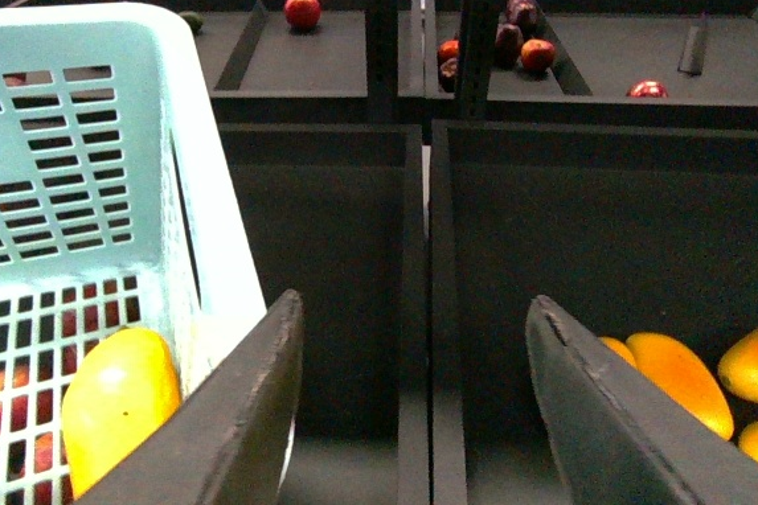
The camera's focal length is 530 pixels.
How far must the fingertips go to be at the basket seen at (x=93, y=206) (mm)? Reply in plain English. Measured from the fingertips, the basket seen at (x=93, y=206) is 326 mm away.
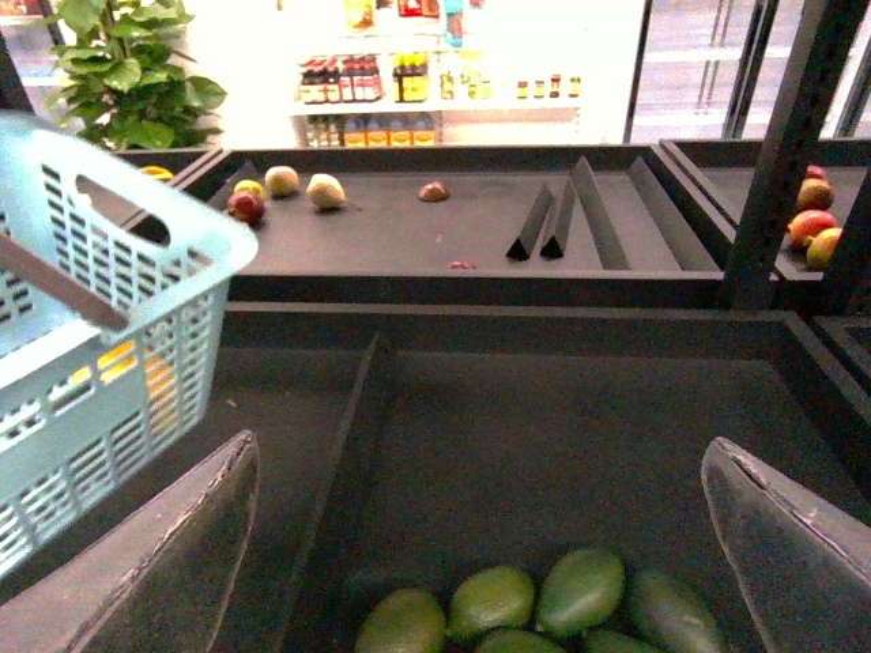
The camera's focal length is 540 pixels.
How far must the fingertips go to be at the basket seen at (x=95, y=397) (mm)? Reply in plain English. Measured from the fingertips, the basket seen at (x=95, y=397) is 324 mm away.
